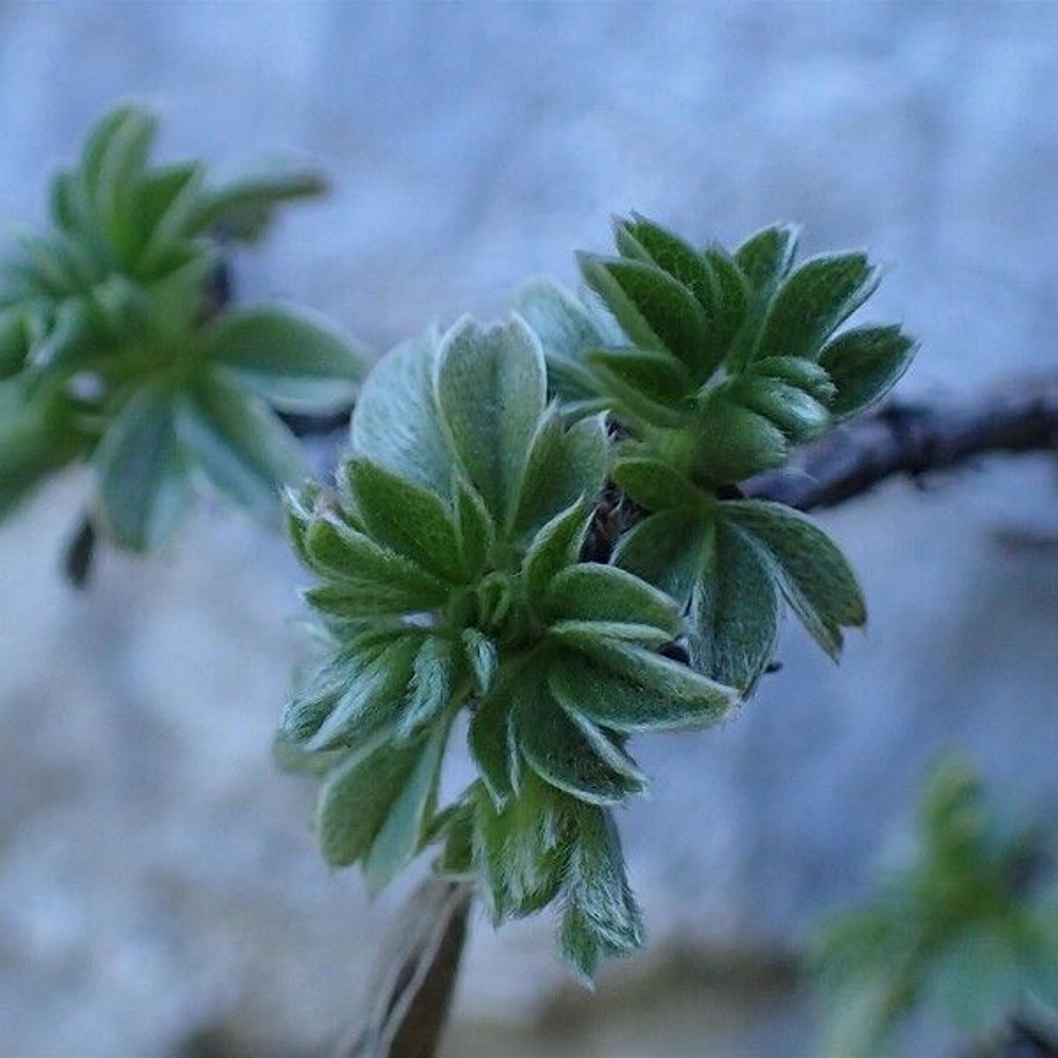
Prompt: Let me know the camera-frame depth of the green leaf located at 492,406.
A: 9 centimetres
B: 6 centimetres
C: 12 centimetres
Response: A

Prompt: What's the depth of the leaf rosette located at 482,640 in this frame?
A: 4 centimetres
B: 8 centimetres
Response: B

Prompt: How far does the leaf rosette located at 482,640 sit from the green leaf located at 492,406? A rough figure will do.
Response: 1 centimetre

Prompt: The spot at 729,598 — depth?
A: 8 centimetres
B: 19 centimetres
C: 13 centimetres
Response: A

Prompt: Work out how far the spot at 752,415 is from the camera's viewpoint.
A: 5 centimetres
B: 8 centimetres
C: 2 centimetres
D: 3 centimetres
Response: B

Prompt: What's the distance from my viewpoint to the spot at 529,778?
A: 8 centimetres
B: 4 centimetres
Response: A

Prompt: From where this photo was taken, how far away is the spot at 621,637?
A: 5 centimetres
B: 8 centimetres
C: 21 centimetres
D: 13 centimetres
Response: B

